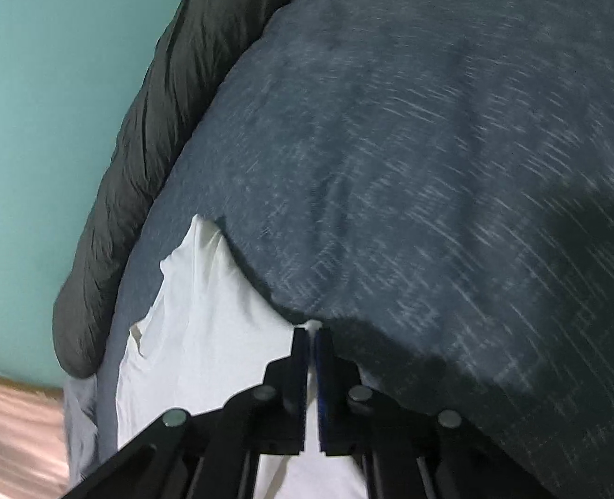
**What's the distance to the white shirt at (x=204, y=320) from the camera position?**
222 mm

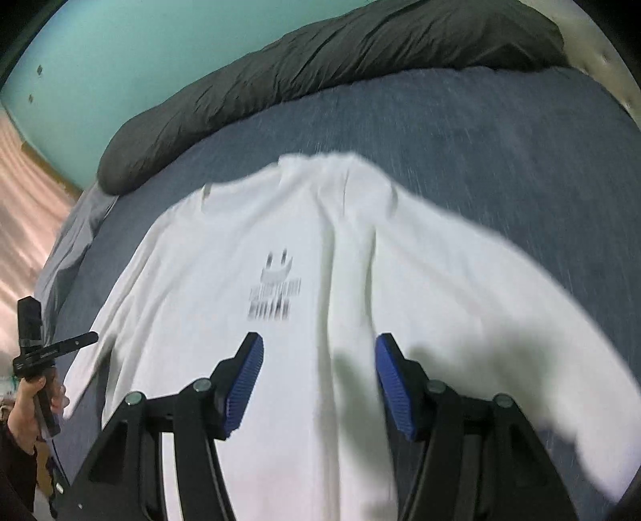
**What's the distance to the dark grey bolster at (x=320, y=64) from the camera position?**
429 mm

